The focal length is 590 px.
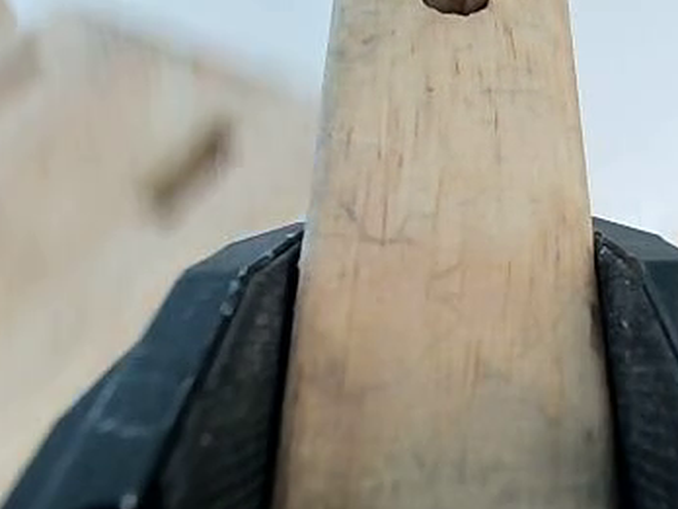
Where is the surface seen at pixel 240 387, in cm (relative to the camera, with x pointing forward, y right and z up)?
(6.8, -1.0, -1.4)

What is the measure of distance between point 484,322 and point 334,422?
0.86 inches

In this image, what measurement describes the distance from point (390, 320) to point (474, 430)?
0.055ft

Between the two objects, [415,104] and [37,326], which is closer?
[415,104]

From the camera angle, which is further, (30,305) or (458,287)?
(30,305)

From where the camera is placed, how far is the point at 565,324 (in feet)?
0.240

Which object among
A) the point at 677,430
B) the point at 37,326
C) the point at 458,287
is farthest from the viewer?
the point at 37,326

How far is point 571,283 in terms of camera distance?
2.96 inches

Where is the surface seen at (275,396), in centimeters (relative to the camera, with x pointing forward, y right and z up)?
(7.6, -0.7, -1.7)

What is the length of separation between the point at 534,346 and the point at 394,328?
0.70 inches

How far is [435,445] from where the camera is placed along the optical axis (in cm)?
6.9

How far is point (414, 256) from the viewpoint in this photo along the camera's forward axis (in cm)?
7.9

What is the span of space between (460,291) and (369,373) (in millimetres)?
16

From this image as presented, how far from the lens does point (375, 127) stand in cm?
8.7

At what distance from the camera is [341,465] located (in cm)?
7.0

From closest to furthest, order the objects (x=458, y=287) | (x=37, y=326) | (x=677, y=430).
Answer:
1. (x=677, y=430)
2. (x=458, y=287)
3. (x=37, y=326)

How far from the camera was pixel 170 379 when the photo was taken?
0.201 feet

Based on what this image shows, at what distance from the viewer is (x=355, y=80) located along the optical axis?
9.0 cm

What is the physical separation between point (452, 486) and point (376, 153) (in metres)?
0.045

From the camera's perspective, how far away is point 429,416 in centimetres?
7.1

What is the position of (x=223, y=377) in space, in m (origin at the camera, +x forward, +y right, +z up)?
(0.064, -0.011, -0.012)

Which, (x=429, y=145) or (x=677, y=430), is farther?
(x=429, y=145)
